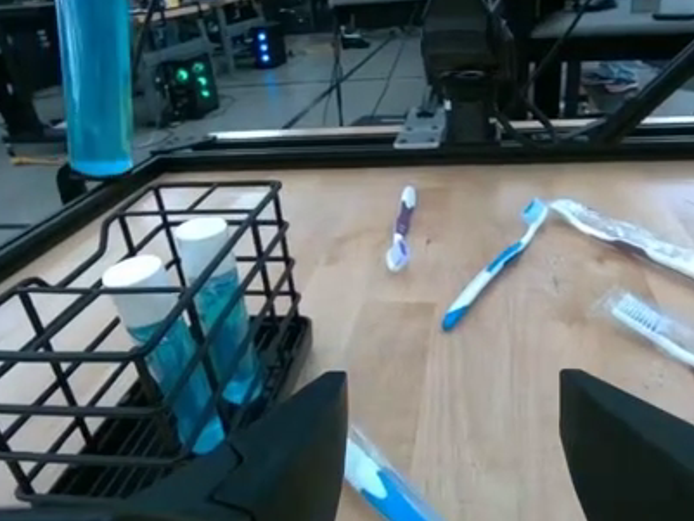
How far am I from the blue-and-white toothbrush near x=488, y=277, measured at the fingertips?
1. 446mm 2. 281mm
2.
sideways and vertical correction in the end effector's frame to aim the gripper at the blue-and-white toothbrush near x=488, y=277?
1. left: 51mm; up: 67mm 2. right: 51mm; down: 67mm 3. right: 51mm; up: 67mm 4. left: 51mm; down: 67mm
2.
